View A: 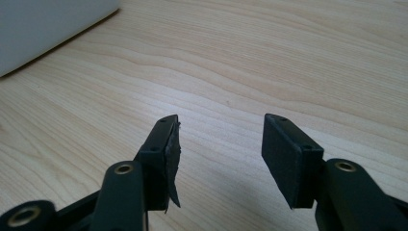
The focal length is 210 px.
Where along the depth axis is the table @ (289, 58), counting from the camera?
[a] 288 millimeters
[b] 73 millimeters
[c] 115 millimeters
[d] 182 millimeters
d
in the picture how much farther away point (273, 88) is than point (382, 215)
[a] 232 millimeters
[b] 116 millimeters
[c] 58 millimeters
b
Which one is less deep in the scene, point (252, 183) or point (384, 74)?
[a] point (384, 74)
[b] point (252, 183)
b
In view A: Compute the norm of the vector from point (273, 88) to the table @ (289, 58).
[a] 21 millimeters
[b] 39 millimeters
b
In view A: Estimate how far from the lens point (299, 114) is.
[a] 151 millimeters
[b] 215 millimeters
a
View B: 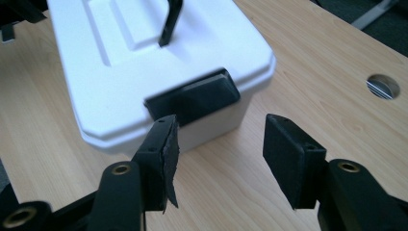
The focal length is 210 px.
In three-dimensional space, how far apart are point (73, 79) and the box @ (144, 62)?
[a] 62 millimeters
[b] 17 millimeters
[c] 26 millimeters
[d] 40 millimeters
a
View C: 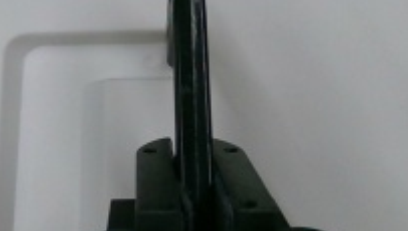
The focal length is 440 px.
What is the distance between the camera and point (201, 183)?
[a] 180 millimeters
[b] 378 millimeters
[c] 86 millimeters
c
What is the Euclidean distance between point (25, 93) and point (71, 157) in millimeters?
27 millimeters
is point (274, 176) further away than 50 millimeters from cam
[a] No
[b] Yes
b
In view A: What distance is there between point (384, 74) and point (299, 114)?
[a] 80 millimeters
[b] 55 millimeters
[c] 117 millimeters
a
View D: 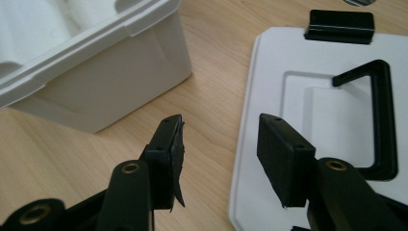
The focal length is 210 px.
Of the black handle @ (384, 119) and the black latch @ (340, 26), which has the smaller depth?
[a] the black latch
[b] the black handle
b
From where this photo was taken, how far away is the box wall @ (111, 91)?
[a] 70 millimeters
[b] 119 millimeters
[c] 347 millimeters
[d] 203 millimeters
d
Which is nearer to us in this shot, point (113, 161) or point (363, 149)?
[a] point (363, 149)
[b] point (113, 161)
a
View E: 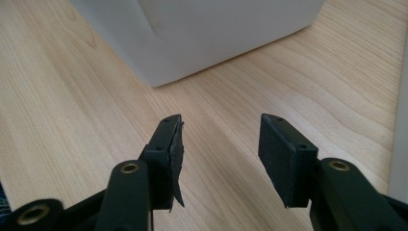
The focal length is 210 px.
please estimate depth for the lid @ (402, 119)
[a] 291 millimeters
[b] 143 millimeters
b
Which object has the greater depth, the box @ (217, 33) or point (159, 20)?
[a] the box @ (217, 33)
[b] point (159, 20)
a
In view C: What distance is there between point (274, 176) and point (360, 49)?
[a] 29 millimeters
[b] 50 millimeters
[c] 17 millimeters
b
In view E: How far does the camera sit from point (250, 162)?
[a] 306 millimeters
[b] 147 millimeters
b
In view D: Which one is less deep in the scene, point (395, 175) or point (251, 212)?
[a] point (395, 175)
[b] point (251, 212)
a
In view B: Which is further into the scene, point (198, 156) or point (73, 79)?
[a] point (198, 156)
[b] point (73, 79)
a
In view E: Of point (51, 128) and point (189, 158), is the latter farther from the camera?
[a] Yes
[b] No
b
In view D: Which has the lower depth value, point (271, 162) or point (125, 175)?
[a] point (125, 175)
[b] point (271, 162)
a
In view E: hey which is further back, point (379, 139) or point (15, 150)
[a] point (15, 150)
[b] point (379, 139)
a
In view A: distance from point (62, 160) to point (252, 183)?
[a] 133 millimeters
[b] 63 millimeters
a
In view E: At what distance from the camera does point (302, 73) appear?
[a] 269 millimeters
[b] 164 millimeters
b
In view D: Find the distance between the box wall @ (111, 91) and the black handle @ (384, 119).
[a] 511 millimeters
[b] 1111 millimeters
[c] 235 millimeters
c
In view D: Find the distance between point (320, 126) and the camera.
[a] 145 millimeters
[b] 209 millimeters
b
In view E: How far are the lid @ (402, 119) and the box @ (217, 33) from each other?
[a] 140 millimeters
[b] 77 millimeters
a
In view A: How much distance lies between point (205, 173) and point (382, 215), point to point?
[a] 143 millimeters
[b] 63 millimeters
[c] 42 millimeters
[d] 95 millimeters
d
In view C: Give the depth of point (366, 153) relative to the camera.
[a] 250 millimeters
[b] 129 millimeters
b
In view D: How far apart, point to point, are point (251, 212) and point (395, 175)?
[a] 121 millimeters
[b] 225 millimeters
a
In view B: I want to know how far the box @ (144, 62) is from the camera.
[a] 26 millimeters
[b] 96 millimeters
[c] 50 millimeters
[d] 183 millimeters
d
